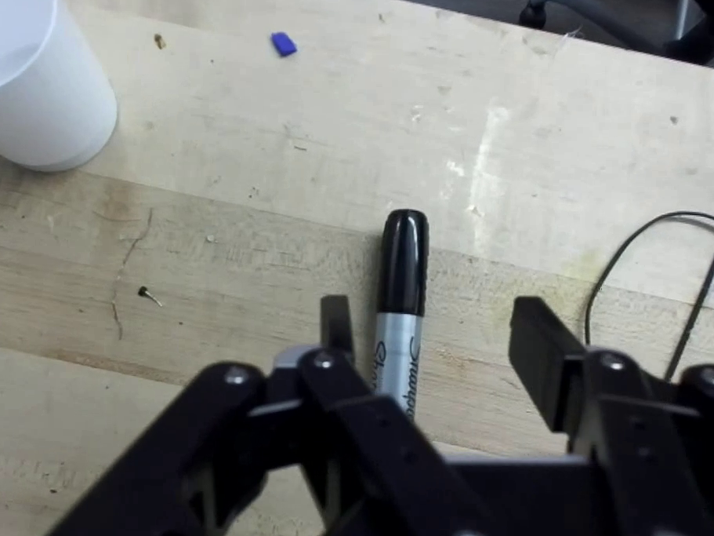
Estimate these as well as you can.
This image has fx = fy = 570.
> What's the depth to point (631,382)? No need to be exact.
5 inches
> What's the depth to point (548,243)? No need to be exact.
12 inches
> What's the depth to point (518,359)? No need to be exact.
7 inches
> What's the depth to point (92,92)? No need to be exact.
10 inches
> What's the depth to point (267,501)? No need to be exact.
10 inches
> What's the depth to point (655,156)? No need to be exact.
12 inches
